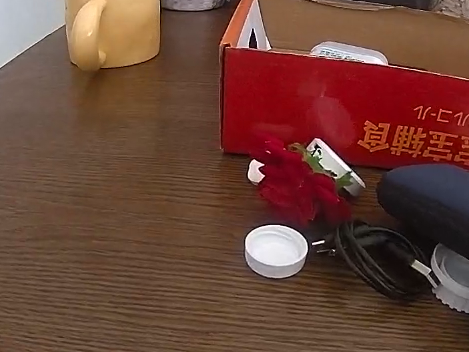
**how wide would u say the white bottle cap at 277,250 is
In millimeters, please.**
Best guess: 30 millimeters.

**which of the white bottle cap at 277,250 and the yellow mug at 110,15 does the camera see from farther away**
My answer is the yellow mug.

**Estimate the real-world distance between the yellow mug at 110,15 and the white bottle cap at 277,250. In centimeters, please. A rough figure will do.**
Approximately 31 centimeters.

